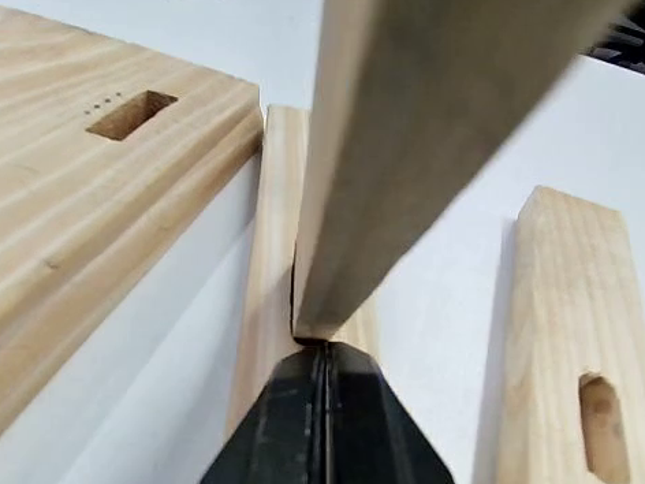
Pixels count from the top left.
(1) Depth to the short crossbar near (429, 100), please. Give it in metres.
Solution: 0.038 metres.
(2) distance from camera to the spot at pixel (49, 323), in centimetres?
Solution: 10.4 centimetres.
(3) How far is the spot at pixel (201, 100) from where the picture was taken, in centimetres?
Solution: 17.4 centimetres.
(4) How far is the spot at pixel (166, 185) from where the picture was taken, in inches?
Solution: 5.6 inches.
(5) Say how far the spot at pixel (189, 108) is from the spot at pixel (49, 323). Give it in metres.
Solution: 0.096 metres.
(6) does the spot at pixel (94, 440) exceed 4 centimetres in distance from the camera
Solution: Yes.
